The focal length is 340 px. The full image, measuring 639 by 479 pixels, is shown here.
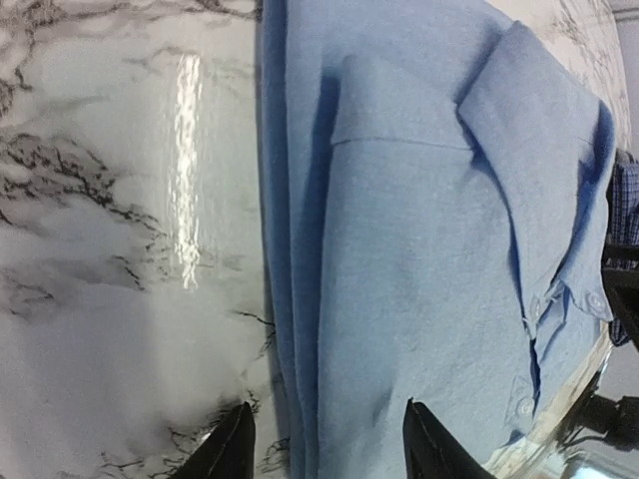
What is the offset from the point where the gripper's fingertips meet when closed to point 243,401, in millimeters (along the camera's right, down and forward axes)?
(-27, -4, 4)

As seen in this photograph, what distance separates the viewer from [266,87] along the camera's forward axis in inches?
3.44

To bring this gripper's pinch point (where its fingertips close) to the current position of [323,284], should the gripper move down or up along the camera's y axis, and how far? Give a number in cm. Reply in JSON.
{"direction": "up", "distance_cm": 4.2}

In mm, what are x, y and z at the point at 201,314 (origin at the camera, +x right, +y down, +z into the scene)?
(-34, 19, 87)

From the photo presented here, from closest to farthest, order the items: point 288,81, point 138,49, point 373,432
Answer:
point 138,49 → point 288,81 → point 373,432

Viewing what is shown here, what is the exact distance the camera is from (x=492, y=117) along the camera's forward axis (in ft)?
0.403

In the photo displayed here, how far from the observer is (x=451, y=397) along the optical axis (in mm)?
138

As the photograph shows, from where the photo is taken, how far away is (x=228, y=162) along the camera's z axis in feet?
0.281

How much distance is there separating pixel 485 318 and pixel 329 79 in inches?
4.70

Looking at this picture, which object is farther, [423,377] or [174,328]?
[423,377]

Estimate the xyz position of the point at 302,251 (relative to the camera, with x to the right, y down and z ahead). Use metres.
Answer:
(-0.007, 0.002, 0.096)

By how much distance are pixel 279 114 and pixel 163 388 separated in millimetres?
85

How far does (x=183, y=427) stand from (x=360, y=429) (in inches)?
2.38

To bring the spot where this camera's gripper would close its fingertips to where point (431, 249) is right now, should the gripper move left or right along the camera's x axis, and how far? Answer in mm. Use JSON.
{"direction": "right", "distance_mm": 36}

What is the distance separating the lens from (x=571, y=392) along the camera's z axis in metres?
0.342

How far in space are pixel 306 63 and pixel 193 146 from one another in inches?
1.61

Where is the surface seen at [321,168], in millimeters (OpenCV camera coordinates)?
(-1, -23, 96)

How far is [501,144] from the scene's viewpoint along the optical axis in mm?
126

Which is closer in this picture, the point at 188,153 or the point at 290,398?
the point at 188,153

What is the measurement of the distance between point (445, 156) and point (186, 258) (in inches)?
3.63

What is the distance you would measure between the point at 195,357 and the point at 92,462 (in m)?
0.052

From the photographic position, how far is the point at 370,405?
108 mm

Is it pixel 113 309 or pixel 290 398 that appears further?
pixel 290 398

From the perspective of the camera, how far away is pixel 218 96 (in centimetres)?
8.1

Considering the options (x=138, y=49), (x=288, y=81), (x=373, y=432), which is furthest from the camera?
(x=373, y=432)

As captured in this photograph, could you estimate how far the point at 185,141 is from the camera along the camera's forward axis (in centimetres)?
7.9

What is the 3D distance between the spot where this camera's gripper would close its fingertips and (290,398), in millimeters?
18
